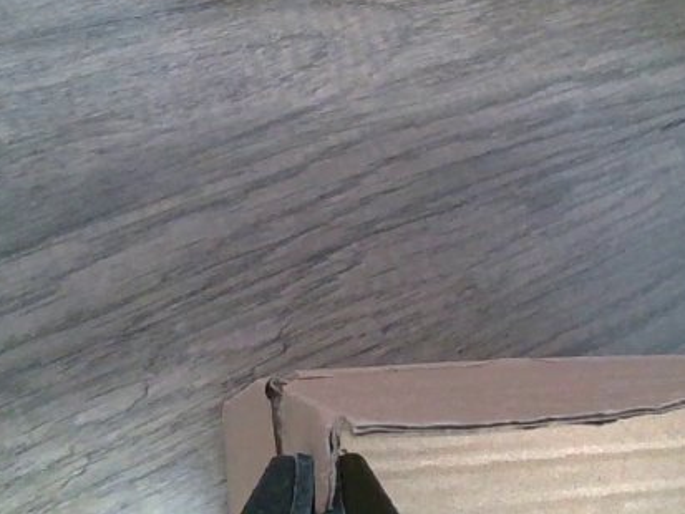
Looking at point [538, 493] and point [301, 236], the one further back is point [301, 236].
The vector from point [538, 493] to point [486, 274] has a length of 12 centimeters.
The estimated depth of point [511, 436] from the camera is 12 centimeters.
